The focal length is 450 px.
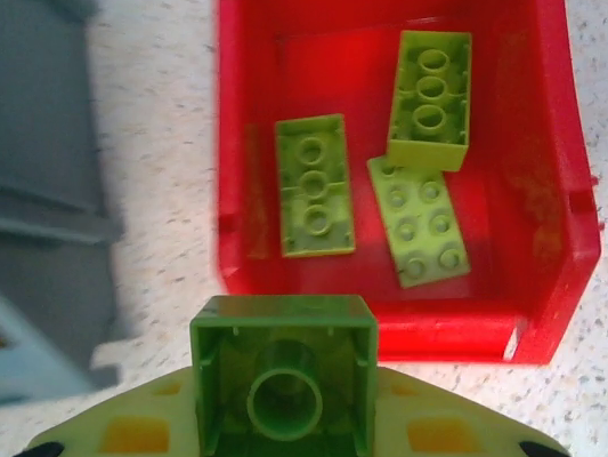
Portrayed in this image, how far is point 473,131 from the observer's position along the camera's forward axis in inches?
8.46

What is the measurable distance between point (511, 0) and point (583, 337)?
0.147 metres

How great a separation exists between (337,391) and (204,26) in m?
0.233

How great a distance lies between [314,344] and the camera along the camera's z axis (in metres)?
0.081

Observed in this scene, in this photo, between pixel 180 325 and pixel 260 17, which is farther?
pixel 180 325

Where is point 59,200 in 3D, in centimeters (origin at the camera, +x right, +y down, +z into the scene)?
(-10.3, -1.2, 18.3)

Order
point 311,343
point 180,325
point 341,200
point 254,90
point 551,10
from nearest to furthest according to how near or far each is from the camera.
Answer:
point 311,343
point 551,10
point 254,90
point 341,200
point 180,325

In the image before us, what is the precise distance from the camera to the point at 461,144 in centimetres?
18.9

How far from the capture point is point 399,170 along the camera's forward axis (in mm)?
213

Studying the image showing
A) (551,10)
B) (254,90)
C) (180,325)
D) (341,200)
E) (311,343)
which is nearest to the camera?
(311,343)

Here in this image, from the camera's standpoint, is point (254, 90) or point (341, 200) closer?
point (254, 90)

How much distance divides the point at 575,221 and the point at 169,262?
0.184 metres

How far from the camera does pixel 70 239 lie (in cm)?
19.8

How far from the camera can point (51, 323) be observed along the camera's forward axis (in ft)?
0.555

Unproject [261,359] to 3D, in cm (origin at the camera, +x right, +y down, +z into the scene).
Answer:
(-0.7, 2.3, 7.8)

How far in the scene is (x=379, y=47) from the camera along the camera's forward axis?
233mm

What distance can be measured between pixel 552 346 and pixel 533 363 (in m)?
0.014

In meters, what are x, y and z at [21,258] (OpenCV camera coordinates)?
(-0.106, 0.011, 0.161)

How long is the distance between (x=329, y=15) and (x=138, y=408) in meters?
0.209

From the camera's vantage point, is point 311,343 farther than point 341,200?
No

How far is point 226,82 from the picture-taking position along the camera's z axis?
160 mm

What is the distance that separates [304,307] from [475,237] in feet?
0.498

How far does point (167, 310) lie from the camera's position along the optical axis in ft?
0.766
